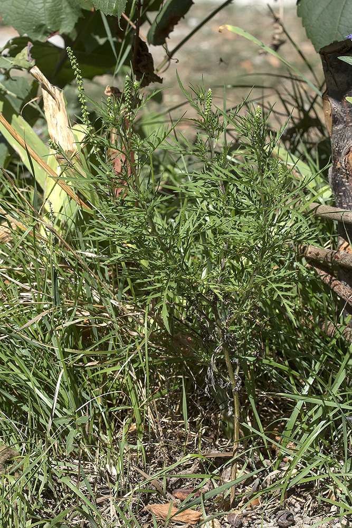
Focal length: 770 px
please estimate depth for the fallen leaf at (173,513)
roughly 87.9 cm

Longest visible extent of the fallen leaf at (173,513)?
roughly 6.3 cm

